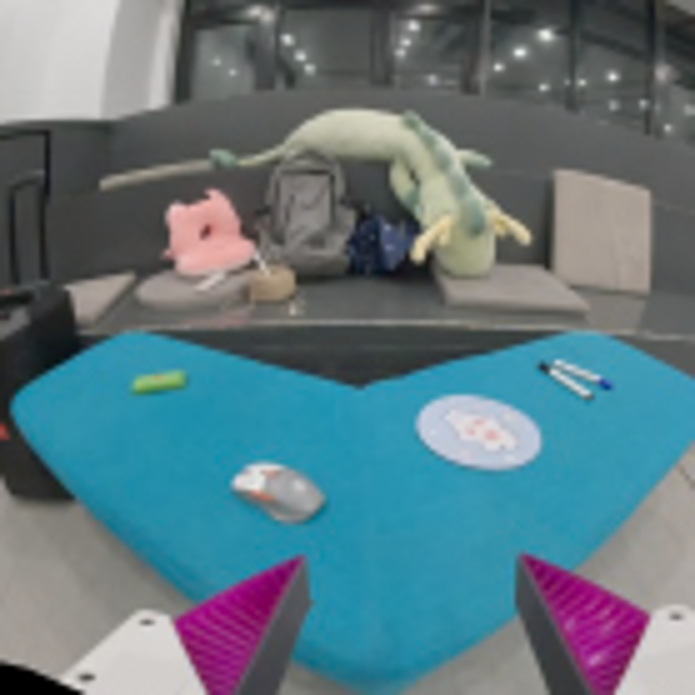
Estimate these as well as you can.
Does the camera see the green plush dinosaur near 417,182 from a shorter distance than the grey desk near 357,317? (Y/N)
N.
Does the camera see the teal table near 157,442 from a shorter distance than the small grey mouse near 282,487? (Y/N)
N.
Does the camera see pixel 442,372 from a shorter distance than the pink plush toy near 207,237? (Y/N)
Y.
Does the camera see the box near 602,232 from a shorter distance than pixel 482,447? (Y/N)
N.
Does the camera see pixel 172,167 from a shorter distance than pixel 287,472? (Y/N)
N.
Does the camera see pixel 627,457 from a shorter distance than pixel 657,372? (Y/N)
Y.
How much is the distance from the teal table near 157,442 to the pink plush toy near 207,237?
Straight-line distance, the teal table near 157,442 to the pink plush toy near 207,237: 104.3cm.
Tell me how far into the scene pixel 662,502 sits, measured from the camera.
The depth of pixel 662,502 is 100.6cm.
